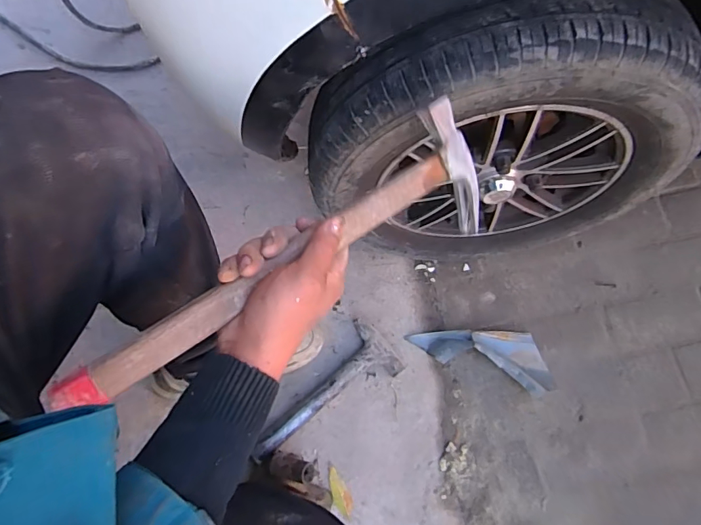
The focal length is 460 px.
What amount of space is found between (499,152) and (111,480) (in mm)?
559

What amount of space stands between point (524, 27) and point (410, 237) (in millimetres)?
425

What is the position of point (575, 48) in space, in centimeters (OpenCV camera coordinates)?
(21.2, -20.2, 43.7)

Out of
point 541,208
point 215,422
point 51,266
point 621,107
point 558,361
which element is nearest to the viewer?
point 215,422

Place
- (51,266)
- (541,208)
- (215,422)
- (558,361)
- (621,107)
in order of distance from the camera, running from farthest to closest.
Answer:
(558,361), (541,208), (621,107), (51,266), (215,422)

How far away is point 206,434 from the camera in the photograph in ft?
1.10

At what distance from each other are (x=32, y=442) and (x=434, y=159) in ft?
1.19

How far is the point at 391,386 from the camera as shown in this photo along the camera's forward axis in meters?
0.83

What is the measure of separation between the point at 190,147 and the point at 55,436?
0.77 m

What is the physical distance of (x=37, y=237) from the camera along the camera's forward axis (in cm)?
35.1

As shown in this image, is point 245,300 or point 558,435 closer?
point 245,300

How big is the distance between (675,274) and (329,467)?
0.74 metres

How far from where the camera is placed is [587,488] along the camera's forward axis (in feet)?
2.57

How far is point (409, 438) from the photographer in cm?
80.5

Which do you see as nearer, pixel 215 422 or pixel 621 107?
pixel 215 422

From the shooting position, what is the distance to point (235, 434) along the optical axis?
34.0 centimetres

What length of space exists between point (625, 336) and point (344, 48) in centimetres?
77.5

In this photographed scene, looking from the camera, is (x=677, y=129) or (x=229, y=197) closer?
(x=677, y=129)

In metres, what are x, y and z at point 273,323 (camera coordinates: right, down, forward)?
(-0.059, 0.046, 0.353)

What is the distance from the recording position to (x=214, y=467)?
1.089 ft

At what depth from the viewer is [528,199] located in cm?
75.0

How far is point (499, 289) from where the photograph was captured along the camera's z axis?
900 mm

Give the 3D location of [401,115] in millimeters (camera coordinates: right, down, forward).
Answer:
(55, -158, 500)
